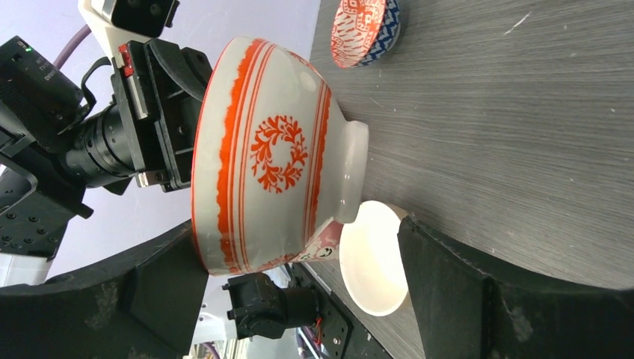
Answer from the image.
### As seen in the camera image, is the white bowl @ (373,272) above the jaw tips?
No.

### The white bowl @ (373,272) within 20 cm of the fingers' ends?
No.

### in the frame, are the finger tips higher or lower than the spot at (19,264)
Higher.

